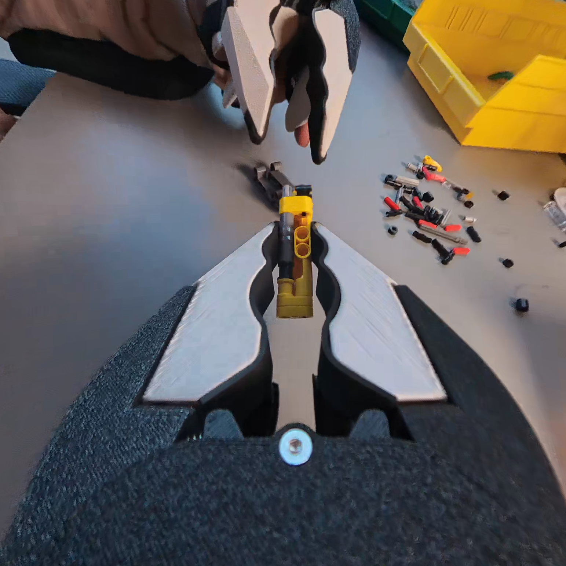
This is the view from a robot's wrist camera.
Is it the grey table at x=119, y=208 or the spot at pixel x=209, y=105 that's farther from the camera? spot at pixel x=209, y=105
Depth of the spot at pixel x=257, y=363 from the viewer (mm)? 73
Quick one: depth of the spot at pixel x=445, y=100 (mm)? 317
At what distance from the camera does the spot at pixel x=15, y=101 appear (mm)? 318
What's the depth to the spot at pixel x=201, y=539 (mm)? 46
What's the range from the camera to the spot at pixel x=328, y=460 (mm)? 53
